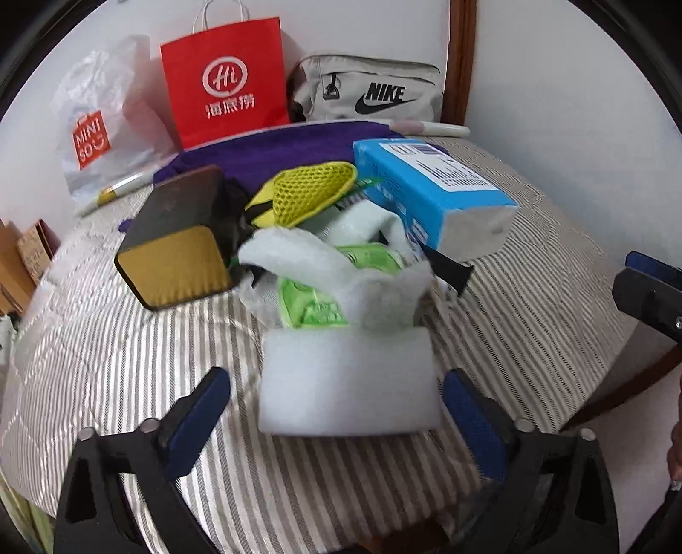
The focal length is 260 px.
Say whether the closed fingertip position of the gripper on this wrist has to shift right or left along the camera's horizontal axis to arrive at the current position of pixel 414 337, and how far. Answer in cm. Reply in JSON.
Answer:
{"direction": "right", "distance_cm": 3.6}

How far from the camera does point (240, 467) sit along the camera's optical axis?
0.357 feet

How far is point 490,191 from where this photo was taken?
17.3 centimetres

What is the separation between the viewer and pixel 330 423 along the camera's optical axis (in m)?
0.099

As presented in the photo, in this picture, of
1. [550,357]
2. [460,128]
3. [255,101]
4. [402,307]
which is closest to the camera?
[402,307]

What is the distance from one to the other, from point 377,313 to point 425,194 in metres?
0.103

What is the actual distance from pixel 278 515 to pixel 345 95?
59.1 centimetres

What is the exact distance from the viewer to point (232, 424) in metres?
0.124

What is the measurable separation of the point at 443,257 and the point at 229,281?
156mm

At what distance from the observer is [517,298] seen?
17.8 cm

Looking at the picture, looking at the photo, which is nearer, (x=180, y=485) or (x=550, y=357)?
(x=180, y=485)

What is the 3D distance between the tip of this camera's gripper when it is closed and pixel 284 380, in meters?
0.032

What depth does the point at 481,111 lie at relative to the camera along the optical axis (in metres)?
0.514

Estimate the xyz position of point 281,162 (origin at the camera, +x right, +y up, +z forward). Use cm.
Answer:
(-8.1, 19.3, 34.0)

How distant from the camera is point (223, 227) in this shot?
0.572 feet

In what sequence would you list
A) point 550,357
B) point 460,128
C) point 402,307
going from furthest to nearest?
point 460,128, point 550,357, point 402,307

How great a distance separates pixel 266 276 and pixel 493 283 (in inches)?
6.90

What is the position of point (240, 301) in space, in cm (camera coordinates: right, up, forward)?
(-6.9, -0.4, 17.8)

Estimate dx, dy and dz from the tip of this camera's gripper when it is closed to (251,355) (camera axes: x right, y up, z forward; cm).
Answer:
(-5.2, -0.1, 2.1)

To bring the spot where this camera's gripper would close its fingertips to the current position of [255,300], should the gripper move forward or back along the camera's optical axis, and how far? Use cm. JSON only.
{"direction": "forward", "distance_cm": 4.1}

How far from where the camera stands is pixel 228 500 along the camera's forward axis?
0.095m

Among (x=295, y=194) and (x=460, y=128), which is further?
(x=460, y=128)

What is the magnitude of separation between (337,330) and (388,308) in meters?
0.025

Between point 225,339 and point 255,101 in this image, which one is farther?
point 255,101

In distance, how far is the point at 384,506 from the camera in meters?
0.096

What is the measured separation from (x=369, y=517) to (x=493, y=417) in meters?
0.079

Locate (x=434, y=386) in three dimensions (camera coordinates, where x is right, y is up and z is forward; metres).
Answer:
(0.043, -0.040, 0.105)
